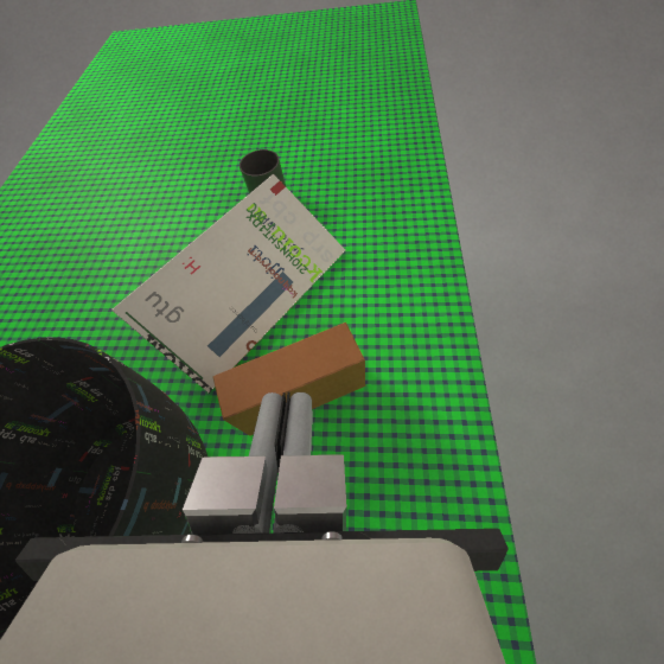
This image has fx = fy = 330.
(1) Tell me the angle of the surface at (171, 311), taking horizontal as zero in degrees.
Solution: 33
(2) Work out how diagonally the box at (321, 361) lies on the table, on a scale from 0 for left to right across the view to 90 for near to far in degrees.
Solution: 22
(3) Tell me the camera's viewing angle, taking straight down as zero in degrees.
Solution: 28
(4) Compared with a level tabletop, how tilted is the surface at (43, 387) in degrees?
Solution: 86
